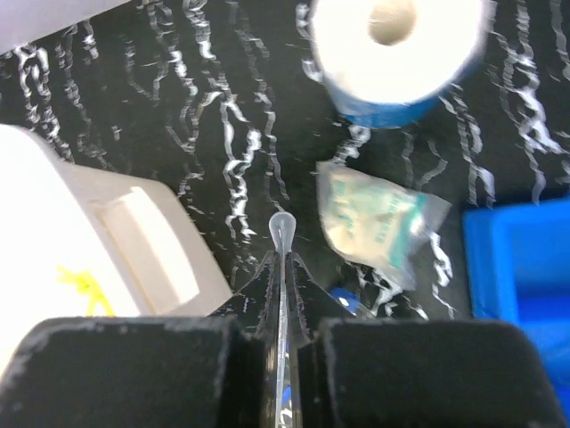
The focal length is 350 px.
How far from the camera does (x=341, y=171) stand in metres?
0.33

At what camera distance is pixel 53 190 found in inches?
7.78

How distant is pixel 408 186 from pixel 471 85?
4.23 inches

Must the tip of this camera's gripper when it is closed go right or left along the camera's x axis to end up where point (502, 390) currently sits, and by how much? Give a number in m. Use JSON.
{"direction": "right", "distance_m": 0.020}

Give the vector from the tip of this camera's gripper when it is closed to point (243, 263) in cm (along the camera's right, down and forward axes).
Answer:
(-4.6, 2.9, 21.9)

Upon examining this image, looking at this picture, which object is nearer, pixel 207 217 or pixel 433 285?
pixel 433 285

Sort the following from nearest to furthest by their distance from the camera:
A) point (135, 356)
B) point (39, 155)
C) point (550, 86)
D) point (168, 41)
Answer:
point (135, 356) → point (39, 155) → point (550, 86) → point (168, 41)

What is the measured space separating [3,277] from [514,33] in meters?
0.59

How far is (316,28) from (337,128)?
0.373 feet

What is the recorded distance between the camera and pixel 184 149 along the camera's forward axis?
372mm

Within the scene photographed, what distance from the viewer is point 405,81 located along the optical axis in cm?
23.2

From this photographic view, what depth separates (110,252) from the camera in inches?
7.69

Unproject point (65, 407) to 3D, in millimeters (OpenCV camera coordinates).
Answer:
(-19, 16, 29)

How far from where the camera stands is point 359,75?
23.8cm

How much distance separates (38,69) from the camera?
15.74 inches

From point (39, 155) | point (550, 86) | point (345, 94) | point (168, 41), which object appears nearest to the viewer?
point (39, 155)

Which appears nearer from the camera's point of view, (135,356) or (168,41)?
(135,356)

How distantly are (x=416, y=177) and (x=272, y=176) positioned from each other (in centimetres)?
14.1

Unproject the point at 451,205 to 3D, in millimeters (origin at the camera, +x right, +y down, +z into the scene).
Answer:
(153, -12, 326)

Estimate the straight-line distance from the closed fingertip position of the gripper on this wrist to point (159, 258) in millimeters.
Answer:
114

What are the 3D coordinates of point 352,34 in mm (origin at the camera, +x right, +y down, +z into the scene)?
(43, -125, 236)

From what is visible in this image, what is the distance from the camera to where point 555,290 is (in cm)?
31.1

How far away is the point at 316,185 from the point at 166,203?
14.9cm

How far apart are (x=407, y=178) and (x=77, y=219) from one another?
273mm

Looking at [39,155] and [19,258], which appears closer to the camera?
[39,155]

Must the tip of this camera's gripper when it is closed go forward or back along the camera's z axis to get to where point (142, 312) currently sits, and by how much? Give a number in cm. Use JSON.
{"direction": "forward", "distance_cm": 4.6}

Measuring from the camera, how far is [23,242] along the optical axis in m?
0.35
